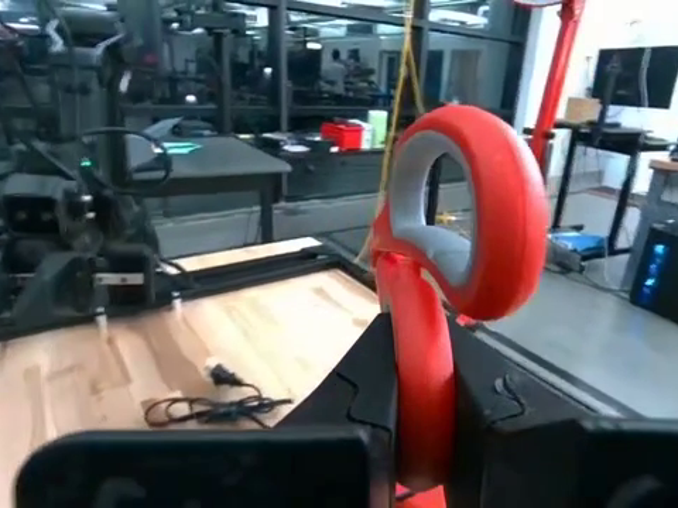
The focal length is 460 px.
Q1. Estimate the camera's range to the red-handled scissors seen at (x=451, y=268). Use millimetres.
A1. 81 millimetres

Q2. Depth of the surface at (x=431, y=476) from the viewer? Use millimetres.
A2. 75 millimetres

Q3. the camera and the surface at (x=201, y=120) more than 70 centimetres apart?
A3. yes

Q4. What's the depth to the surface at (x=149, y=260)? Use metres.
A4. 0.692 metres

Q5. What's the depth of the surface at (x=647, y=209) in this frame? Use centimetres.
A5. 283.8 centimetres

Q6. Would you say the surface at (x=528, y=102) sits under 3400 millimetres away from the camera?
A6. no

